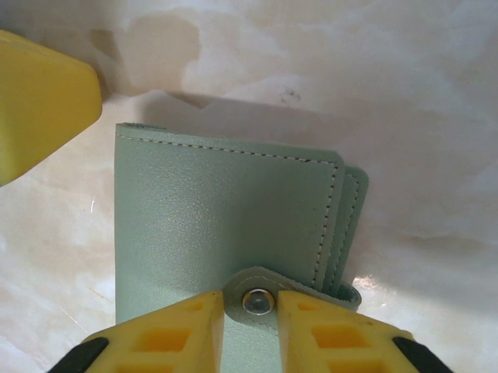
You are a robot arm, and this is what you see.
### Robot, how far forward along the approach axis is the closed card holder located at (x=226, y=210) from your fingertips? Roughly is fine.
Estimated 1 cm.

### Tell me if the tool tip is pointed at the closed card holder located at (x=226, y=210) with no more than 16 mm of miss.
No.

